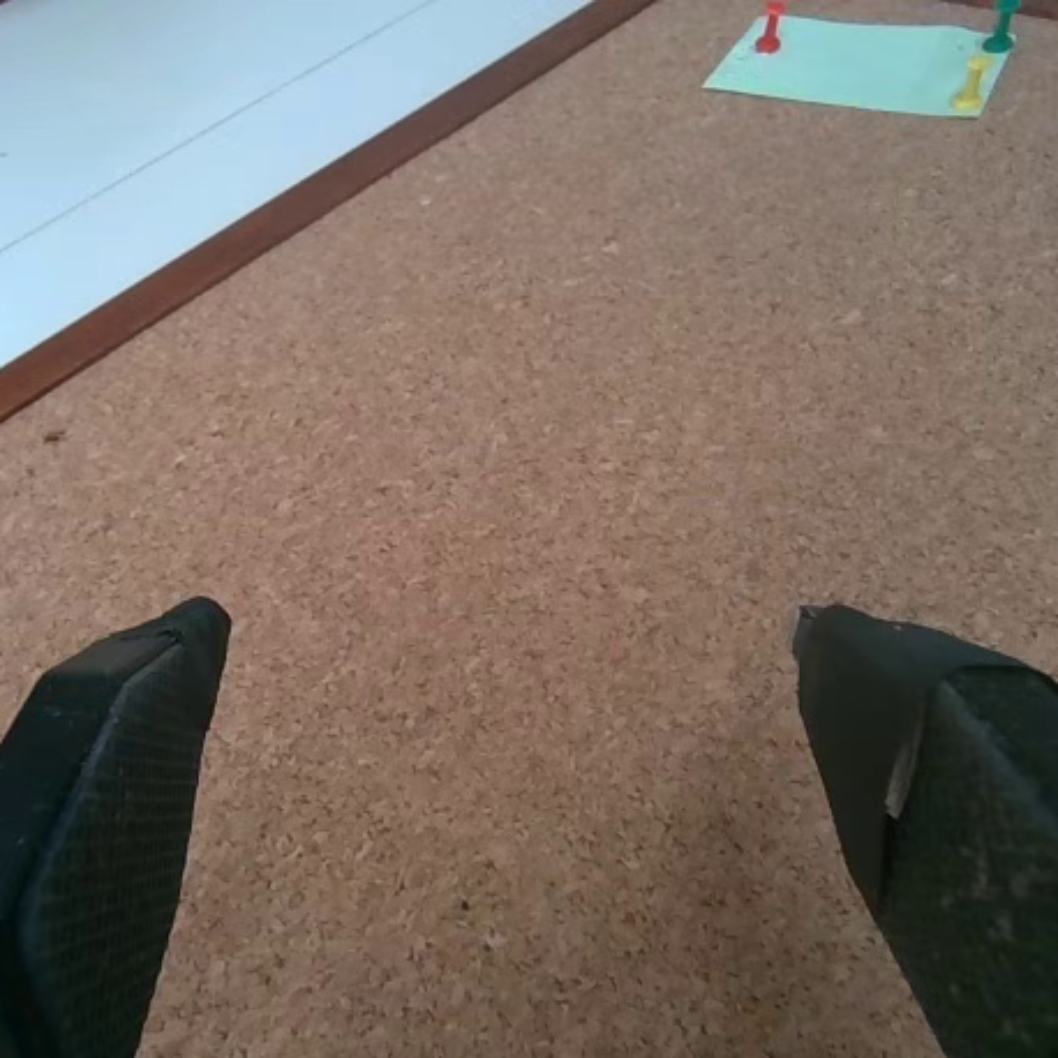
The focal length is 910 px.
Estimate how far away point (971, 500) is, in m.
0.162
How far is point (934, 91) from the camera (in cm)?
24.9
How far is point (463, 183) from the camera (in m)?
0.257
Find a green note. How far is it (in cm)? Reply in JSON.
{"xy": [878, 68], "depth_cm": 26.1}
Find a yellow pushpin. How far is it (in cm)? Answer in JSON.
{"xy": [971, 98], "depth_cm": 24.3}
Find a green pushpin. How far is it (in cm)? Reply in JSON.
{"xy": [996, 45], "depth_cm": 25.6}
